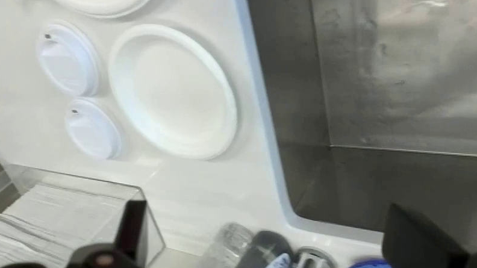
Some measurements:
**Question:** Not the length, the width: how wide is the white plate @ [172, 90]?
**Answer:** Width-wise, the white plate @ [172, 90] comes in at 152 millimetres.

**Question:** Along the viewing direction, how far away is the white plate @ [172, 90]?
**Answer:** The distance between the lens and the white plate @ [172, 90] is 449 millimetres.

